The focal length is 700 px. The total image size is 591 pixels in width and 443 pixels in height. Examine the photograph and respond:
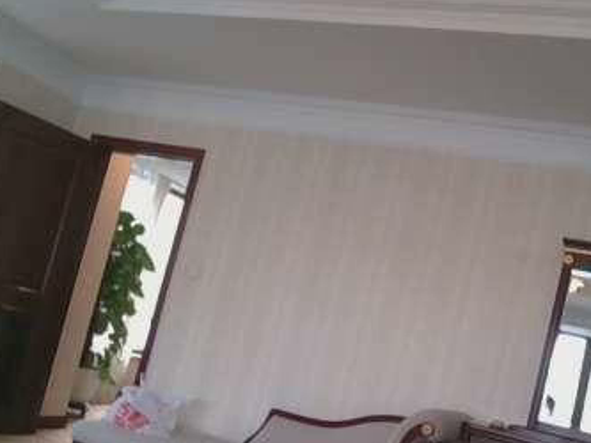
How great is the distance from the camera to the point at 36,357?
15.607 feet

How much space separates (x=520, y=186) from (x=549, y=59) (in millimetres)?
863

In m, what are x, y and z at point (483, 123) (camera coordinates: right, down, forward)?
(1.058, -0.554, 3.931)

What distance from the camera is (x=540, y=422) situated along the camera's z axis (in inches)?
131.25

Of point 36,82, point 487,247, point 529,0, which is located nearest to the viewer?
point 529,0

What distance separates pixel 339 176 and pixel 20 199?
2.01 m

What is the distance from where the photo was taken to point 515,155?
3.82 meters

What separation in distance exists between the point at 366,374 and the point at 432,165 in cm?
124.7

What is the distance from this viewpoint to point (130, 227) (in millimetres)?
5838

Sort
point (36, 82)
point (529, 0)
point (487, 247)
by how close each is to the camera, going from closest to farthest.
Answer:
point (529, 0)
point (487, 247)
point (36, 82)

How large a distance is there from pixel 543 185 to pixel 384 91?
102.3 centimetres

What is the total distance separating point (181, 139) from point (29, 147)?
3.017 ft

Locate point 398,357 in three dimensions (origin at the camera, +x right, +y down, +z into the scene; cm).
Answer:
(56.6, 74.8, 379.1)

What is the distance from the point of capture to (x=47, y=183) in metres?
4.78

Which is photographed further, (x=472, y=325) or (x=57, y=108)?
(x=57, y=108)

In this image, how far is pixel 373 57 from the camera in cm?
357.7

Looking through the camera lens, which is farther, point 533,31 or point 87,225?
point 87,225

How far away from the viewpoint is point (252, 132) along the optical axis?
4558 mm

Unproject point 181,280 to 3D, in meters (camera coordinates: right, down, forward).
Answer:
(-0.703, 0.380, 4.505)

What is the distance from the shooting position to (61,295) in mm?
4853

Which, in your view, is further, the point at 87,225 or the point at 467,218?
the point at 87,225

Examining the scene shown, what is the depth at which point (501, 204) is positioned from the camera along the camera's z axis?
3.78m

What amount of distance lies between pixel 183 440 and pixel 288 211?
4.812 ft
